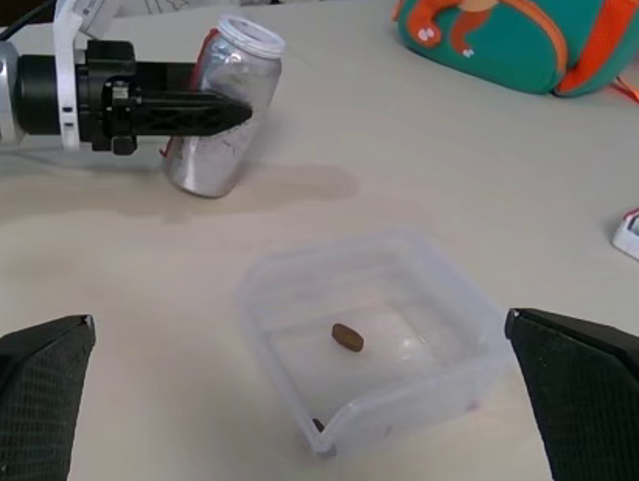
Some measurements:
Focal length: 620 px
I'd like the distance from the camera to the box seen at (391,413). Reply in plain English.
Along the camera's viewing axis, the box seen at (391,413) is 27.0 cm out.

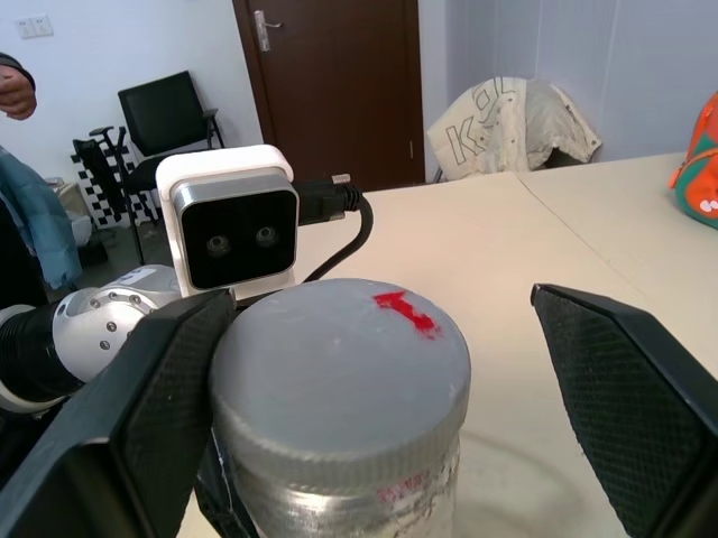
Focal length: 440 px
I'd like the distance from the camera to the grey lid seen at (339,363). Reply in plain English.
Along the camera's viewing axis, the grey lid seen at (339,363) is 8.2 cm out.

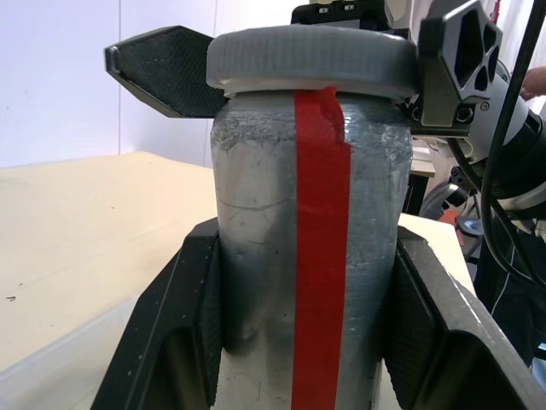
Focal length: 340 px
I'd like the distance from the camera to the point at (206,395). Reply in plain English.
Along the camera's viewing axis, the point at (206,395) is 6.4 cm out.

